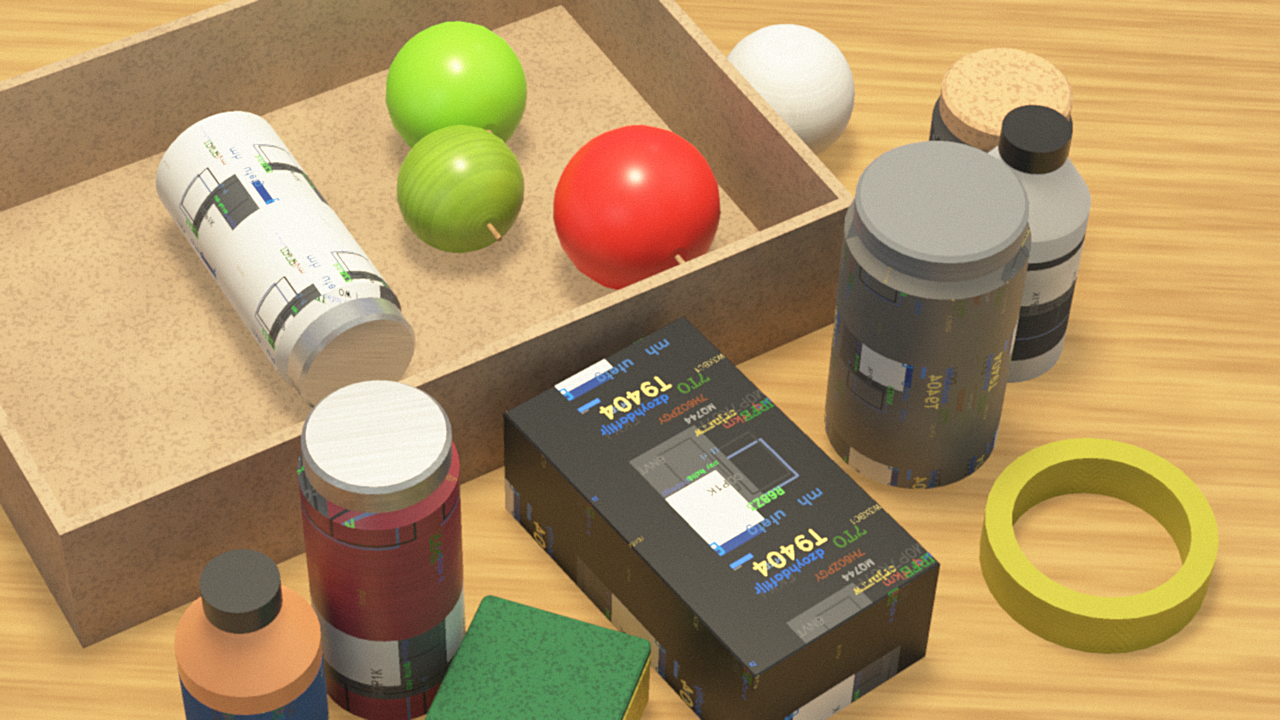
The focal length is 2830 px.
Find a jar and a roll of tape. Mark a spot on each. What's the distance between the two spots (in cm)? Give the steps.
Jar: pixel (283, 257), depth: about 123.9 cm
Roll of tape: pixel (1076, 609), depth: about 116.7 cm
Offset across the image: about 36.8 cm
Depth offset = 123.9 - 116.7 = 7.2 cm
Straight-line distance = sqrt(offset across the image^2 + depth offset^2) = sqrt(36.8^2 + 7.2^2) = 37.5 cm
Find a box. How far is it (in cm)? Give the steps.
Location: (717, 533)
Edge pixels: (574, 376), (867, 692)
Apparent size = sqrt((867 - 574)^2 + (692 - 376)^2) = 431 px
True size: about 18.0 cm
Depth = focal length * true size / apparent size = 2830 * 18.0 / 431 = 118.2 cm
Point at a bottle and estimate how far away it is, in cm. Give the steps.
Location: (250, 646)
Edge pixels: (175, 645), (319, 630)
Apparent size = sqrt((319 - 175)^2 + (645 - 630)^2) = 145 px
True size: about 5.4 cm
Depth = focal length * true size / apparent size = 2830 * 5.4 / 145 = 105.4 cm
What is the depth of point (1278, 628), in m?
1.19
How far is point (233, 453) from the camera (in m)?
1.15
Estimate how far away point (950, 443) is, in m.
1.21
